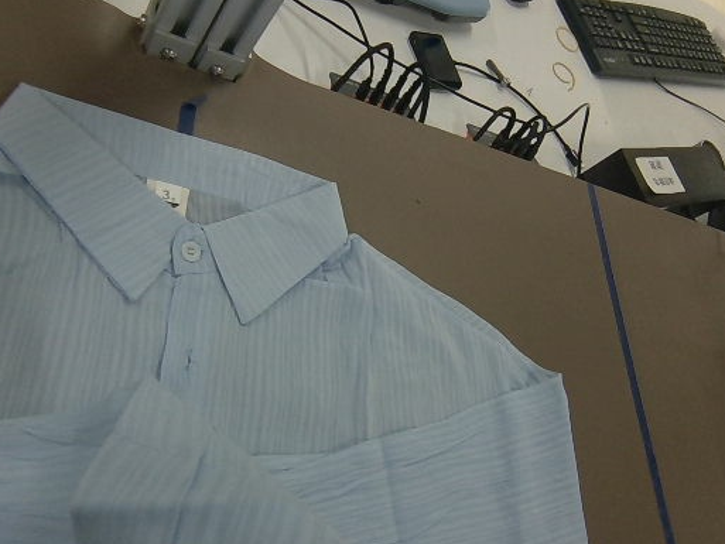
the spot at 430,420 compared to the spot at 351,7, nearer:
spot at 430,420
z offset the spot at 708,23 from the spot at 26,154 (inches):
38
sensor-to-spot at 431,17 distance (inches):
32
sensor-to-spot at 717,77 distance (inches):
47
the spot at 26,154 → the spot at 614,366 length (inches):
18
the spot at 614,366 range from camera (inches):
22
